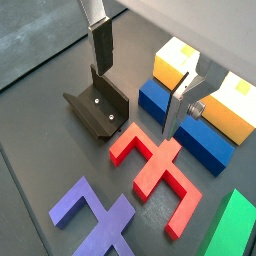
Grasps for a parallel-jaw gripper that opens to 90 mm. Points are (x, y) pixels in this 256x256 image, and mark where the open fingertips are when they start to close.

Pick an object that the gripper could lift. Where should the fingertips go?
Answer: [[142, 163], [161, 191]]

